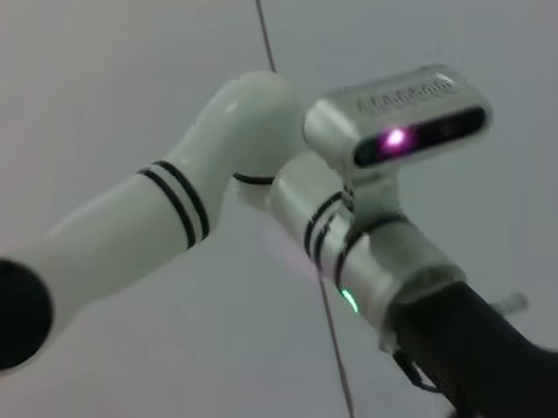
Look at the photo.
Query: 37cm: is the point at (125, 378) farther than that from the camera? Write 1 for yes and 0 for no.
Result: 1
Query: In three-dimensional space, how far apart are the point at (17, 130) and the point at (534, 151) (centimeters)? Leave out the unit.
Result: 48.9
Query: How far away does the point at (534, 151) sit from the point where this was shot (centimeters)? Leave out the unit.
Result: 83.4
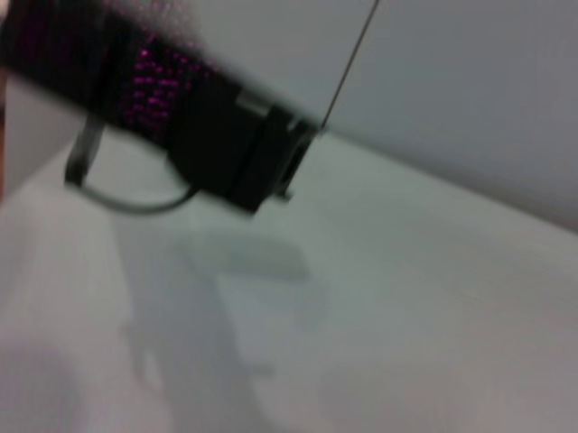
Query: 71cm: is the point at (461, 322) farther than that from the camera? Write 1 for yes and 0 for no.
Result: 0
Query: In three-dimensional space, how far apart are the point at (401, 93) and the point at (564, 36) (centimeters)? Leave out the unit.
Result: 18.3
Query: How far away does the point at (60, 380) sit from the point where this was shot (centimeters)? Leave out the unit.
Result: 33.5
